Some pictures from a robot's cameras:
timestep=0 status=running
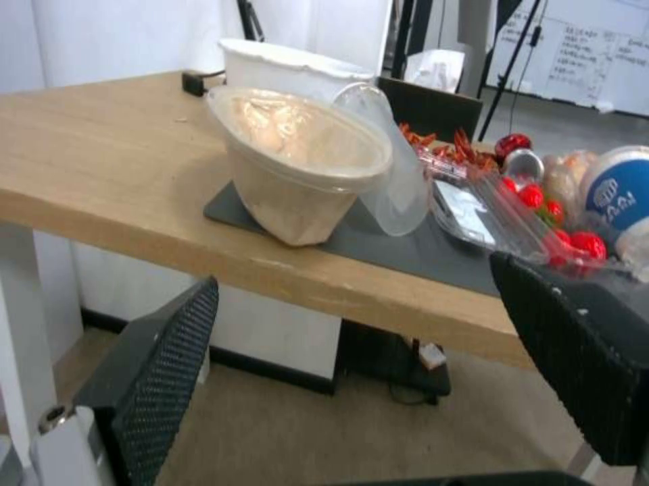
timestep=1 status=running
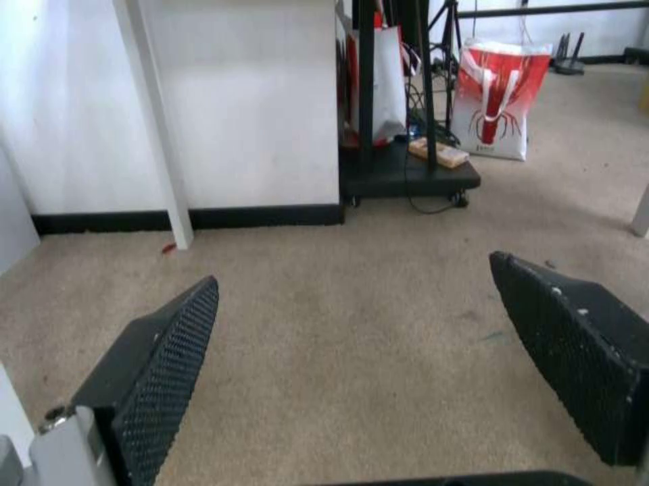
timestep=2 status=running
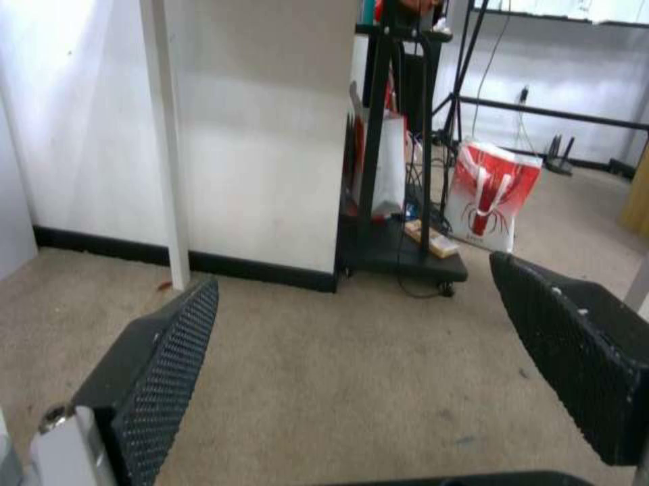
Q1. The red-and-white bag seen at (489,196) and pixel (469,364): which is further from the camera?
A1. The red-and-white bag seen at (489,196).

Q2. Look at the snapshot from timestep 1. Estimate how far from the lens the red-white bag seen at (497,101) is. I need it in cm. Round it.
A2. 114cm.

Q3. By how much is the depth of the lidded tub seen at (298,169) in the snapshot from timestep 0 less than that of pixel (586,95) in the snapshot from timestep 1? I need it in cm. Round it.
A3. 170cm.

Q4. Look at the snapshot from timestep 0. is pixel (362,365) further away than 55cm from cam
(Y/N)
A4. Y.

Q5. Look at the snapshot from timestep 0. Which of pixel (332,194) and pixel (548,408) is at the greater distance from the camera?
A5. Pixel (548,408).

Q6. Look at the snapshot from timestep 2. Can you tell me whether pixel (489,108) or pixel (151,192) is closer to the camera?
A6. Pixel (151,192).

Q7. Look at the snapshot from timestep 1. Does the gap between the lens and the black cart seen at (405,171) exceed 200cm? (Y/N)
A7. N.

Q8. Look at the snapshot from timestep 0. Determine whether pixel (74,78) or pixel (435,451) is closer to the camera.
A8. Pixel (74,78).

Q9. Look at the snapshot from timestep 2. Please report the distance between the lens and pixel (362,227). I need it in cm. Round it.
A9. 101cm.

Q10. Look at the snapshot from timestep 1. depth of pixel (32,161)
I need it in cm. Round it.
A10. 87cm.

